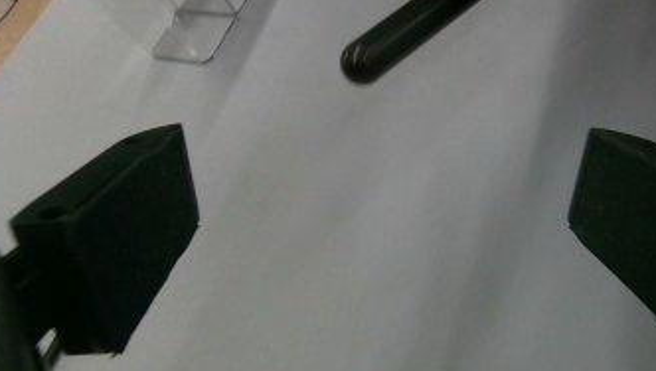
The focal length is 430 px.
> camera to the point at <421, 148> distance pls
A. 0.367 m B. 0.209 m
B. 0.209 m
> please estimate depth for the point at <437, 147>
A. 0.295 m B. 0.207 m C. 0.144 m
B. 0.207 m
> How far does the point at <240, 269> sit from the point at <421, 148>?
A. 0.193 m B. 0.109 m
B. 0.109 m
